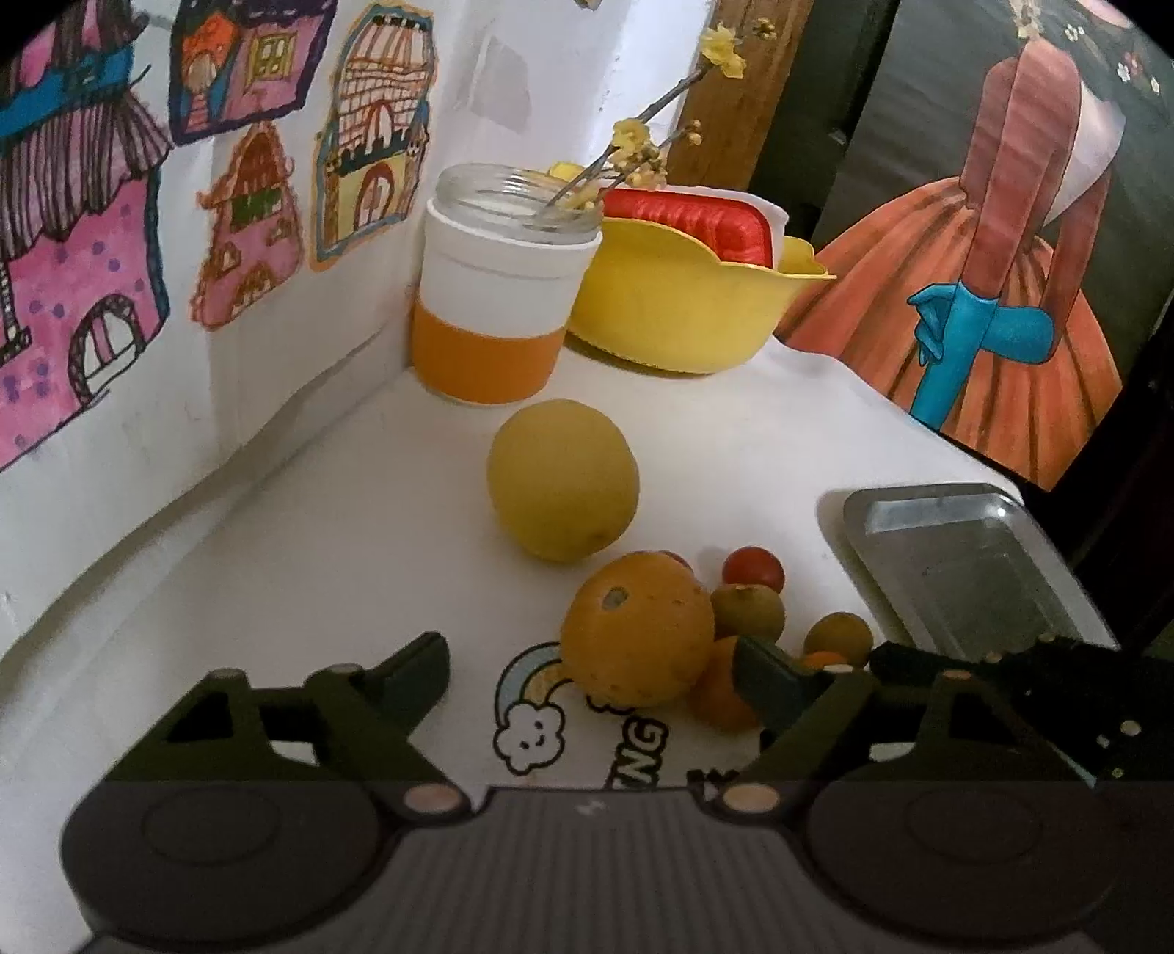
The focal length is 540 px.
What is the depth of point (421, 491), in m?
0.209
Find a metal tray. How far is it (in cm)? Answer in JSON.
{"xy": [963, 564], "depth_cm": 27.1}
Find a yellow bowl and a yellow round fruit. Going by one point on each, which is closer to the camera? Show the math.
Yellow bowl: at (658, 299), depth ≈ 27.6 cm
Yellow round fruit: at (564, 478), depth ≈ 17.4 cm
Compare the depths: 17.4 < 27.6
Answer: yellow round fruit
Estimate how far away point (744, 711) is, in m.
0.155
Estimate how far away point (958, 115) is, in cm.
41.5
